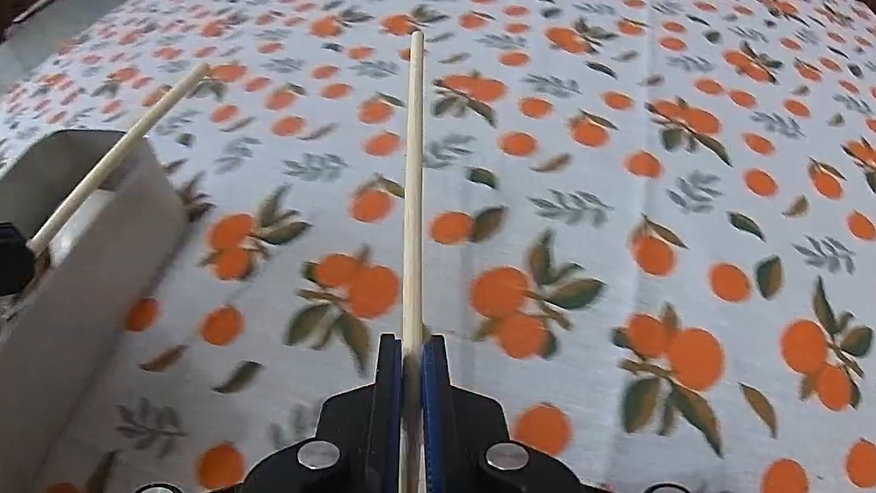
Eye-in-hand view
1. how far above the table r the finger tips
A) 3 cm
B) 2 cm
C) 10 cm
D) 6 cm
D) 6 cm
